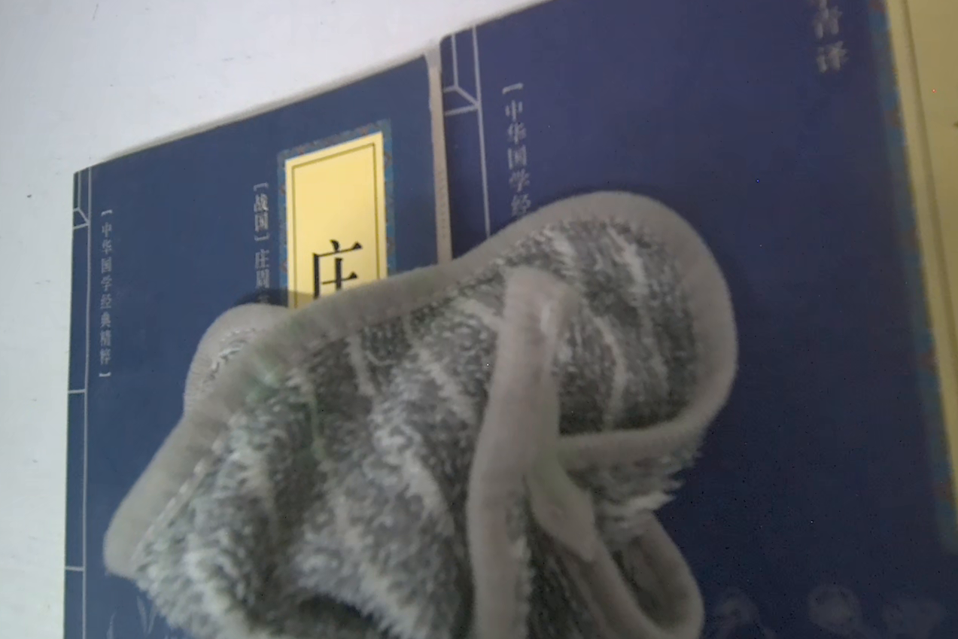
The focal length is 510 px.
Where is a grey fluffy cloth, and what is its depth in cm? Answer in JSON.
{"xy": [395, 498], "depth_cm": 7.6}
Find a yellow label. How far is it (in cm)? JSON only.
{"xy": [335, 178], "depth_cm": 13.5}
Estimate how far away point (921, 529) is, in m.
0.084
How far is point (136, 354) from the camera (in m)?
0.158
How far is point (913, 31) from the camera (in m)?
0.087
